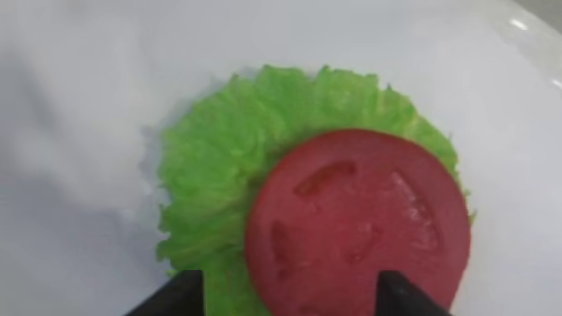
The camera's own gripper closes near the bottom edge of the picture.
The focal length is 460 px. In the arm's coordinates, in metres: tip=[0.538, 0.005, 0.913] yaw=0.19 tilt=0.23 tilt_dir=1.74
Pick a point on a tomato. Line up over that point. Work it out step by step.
Tomato: at (356, 235)
Where the gripper would land: (290, 264)
Gap right in the image ≈ 0.023 m
Gap up in the image ≈ 0.011 m
Image right, in the arm's axes = (cos(yaw), sin(yaw)) = (cos(0.19), sin(0.19)) = (0.982, 0.189)
Image up, in the arm's axes = (-sin(yaw), cos(yaw)) = (-0.189, 0.982)
Move = gap right × image right + gap up × image up = 0.023 × (0.982, 0.189) + 0.011 × (-0.189, 0.982) = (0.021, 0.015) m
Goal = tip + move = (0.538, 0.005) + (0.021, 0.015) = (0.559, 0.020) m
Length of the move = √(0.021² + 0.015²) = 0.026 m
Already lined up (within 0.02 m)? 0.026 ≥ 0.02, so no
